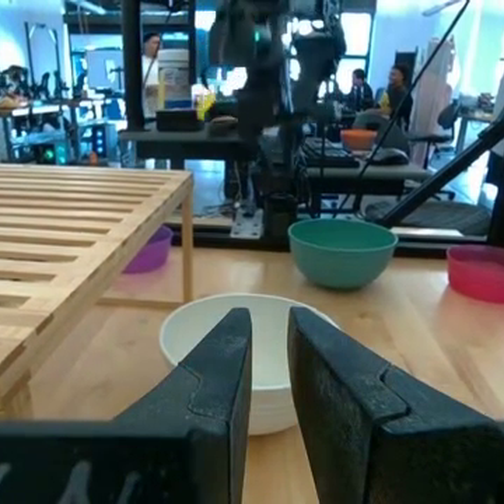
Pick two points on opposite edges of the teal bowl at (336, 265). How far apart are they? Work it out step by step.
True size ≈ 13.0 cm
Opposite edges: (293, 254), (392, 254)
Size in the image = 392 - 293 = 99 px
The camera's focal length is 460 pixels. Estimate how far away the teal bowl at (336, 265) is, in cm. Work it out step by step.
Depth = focal length × true size / size in the image = 460 × 13.0 / 99 = 60.4 cm
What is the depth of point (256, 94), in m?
0.569
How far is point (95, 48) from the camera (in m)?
4.265
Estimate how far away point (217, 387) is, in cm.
6.8
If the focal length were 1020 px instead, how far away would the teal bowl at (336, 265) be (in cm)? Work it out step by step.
Depth = focal length × true size / size in the image = 1020 × 13.0 / 99 = 133.9 cm
